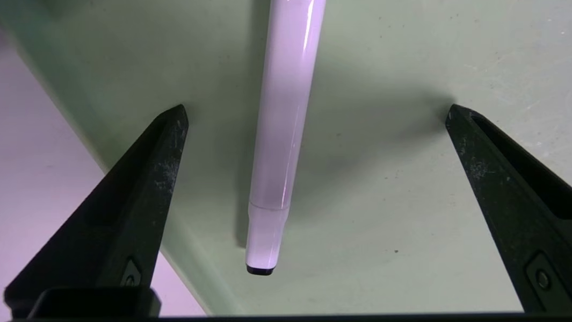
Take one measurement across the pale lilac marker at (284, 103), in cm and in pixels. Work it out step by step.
Actual size ≈ 1.6 cm
Edge pixels: (260, 101), (307, 106)
Size in pixels = √((307 - 260)² + (106 - 101)²) = 47 px
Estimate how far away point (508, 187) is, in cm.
8.6
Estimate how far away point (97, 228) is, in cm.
7.2
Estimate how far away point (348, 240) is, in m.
0.153
